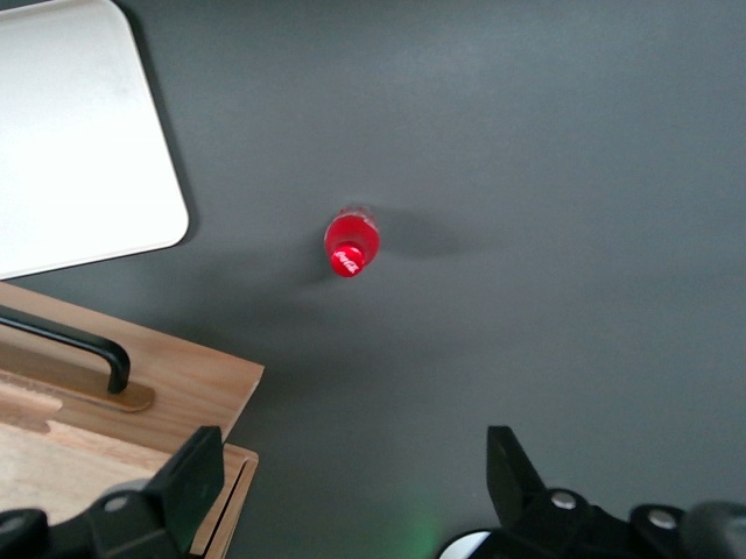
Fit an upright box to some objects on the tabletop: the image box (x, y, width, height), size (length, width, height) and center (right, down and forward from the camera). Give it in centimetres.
red bottle: [324, 207, 56, 70], [4.3, 4.1, 18.1], [-1.8, -5.0, 44.5] cm

